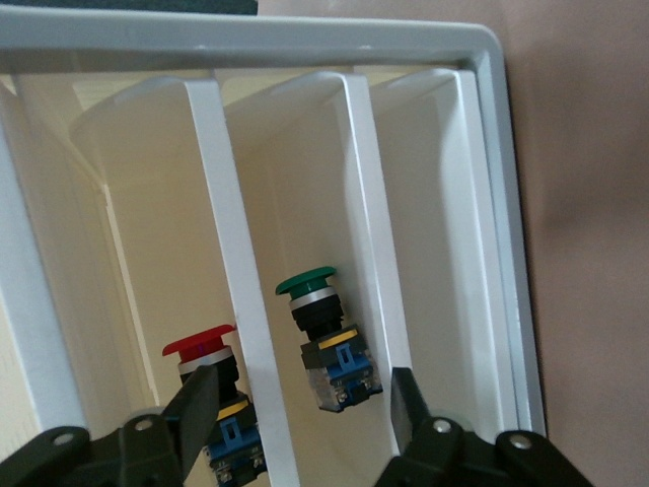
> Looking down the gripper's axis, how far ahead of the tips is the green-capped button @ (309, 285)?
2.6in.
> Vertical misalignment, gripper frame, to the red-capped button @ (201, 345): how much and which way?
Nudge it 0.4in up.
> Left or right of the gripper: the red-capped button @ (201, 345)?
I'd say left.
> how far do I still have to push forward to be even with the red-capped button @ (201, 345)
It's 1.4in.
> The green-capped button @ (309, 285) relative to the end effector axis, up/down, as seen from the wrist camera?
Shift 1.4in up to line up.
